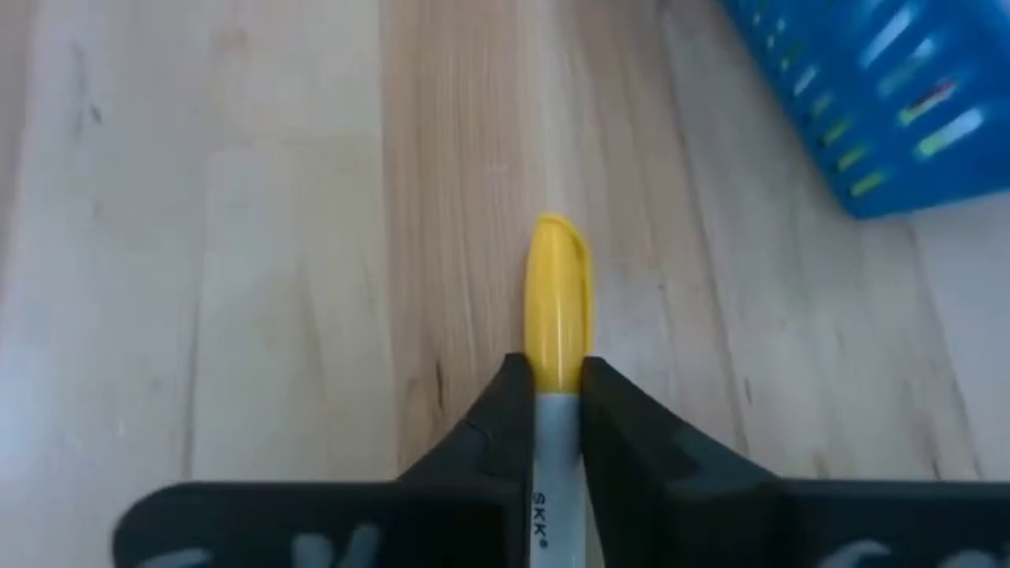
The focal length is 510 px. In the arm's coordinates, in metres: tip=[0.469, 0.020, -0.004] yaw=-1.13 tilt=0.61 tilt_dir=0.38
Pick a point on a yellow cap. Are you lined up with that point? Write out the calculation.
Yellow cap: at (556, 300)
Going straight down, the gripper lands at: (555, 376)
Gap right in the picture ≈ -0.001 m
Gap up in the picture ≈ 0.015 m
Picture right, in the arm's axes = (cos(yaw), sin(yaw)) = (cos(-1.13), sin(-1.13)) = (0.427, -0.904)
Picture up, in the arm's axes = (-sin(yaw), cos(yaw)) = (0.904, 0.427)
Move = gap right · picture right + gap up · picture up = -0.001 · (0.427, -0.904) + 0.015 · (0.904, 0.427) = (0.013, 0.007) m
Goal = tip + move = (0.469, 0.020) + (0.013, 0.007) = (0.482, 0.027) m
Length of the move = √(0.013² + 0.007²) = 0.015 m
Lined up (within 0.02 m)? 0.015 < 0.02, so yes
